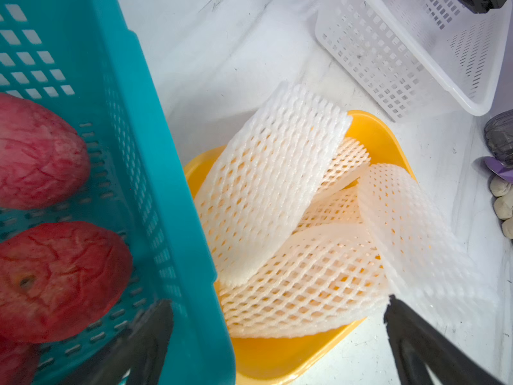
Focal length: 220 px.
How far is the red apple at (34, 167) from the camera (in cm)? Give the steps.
True size ≈ 6.5 cm
Opposite edges: (34, 103), (34, 208)
Size in pixels = 208 - 103 = 105 px
Distance from the camera = focal length × true size / size in pixels = 220 × 6.5 / 105 = 13.6 cm
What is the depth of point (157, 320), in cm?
8.1
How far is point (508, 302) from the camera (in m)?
0.35
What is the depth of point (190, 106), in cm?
23.4
